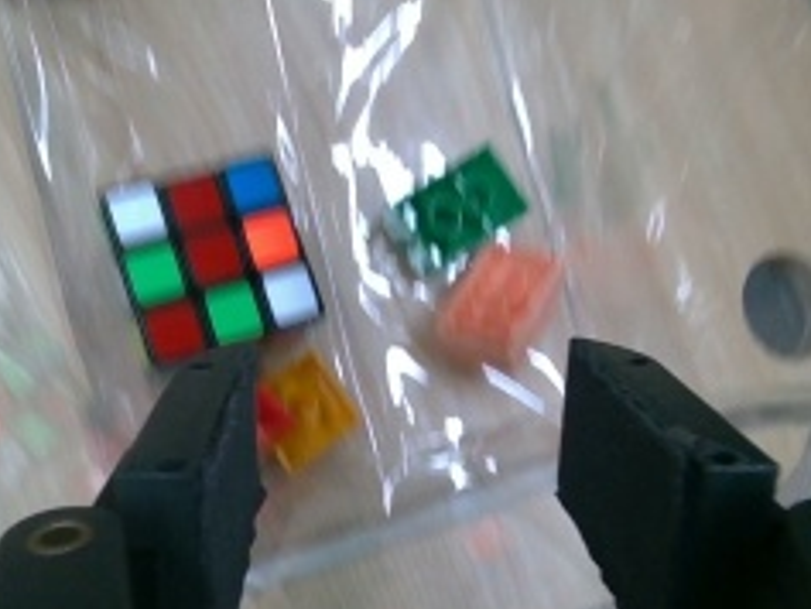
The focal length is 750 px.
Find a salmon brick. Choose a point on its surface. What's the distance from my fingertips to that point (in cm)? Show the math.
Where the fingertips would meet: pixel (410, 389), depth ≈ 11.2 cm
Salmon brick: pixel (497, 299), depth ≈ 29.0 cm
Forward = object depth − fingertip depth = 29.0 − 11.2 = 17.8 cm
Right of the fingertips ≈ 4.8 cm
Down from the fingertips ≈ -2.5 cm
Total distance = √(forward² + right² + down²) = √(17.8² + 4.8² + (-2.5)²) = 18.6 cm
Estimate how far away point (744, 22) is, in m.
0.36
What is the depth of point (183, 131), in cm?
28.9
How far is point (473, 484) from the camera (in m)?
0.29
